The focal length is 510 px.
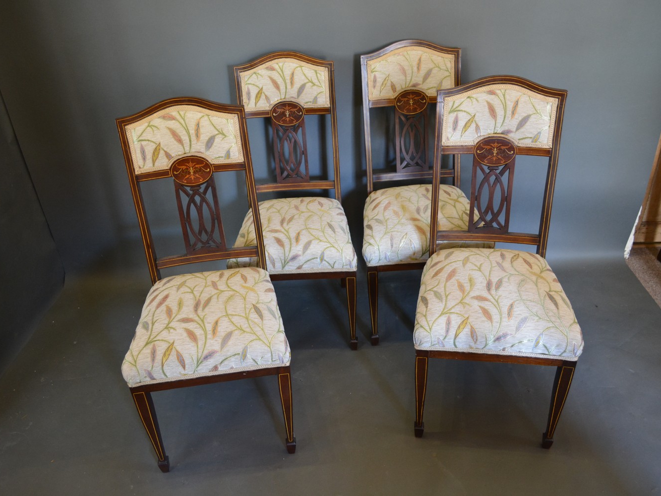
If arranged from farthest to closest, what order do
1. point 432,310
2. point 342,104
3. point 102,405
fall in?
1. point 342,104
2. point 102,405
3. point 432,310

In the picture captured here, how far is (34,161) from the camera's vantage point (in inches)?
88.1

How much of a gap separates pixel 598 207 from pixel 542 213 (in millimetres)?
863

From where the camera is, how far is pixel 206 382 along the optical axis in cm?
146

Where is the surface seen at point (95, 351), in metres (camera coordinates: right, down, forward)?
(-0.96, 0.42, 2.09)

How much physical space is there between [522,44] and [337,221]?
1.03m

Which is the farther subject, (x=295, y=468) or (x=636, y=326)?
(x=636, y=326)

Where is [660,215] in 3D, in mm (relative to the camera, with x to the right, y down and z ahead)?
(1620, -160, 2504)

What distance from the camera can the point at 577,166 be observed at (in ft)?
7.48

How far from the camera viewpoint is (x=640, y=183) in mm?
2317

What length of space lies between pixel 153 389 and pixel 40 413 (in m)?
0.68

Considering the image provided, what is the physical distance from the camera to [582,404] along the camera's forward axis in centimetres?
174

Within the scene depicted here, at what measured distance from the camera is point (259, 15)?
6.54ft

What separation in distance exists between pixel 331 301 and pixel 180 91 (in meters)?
1.11

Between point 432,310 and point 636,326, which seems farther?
point 636,326

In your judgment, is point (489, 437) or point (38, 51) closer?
point (489, 437)

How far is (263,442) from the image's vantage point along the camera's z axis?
168cm

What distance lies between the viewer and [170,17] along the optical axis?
1.98 metres

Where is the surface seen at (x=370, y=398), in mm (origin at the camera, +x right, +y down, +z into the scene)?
(142, 532, 1809)

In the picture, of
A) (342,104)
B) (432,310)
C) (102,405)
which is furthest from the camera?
(342,104)

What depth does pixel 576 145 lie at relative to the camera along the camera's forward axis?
2235mm

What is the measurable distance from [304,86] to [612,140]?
4.45 feet

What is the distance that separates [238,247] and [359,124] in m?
0.82
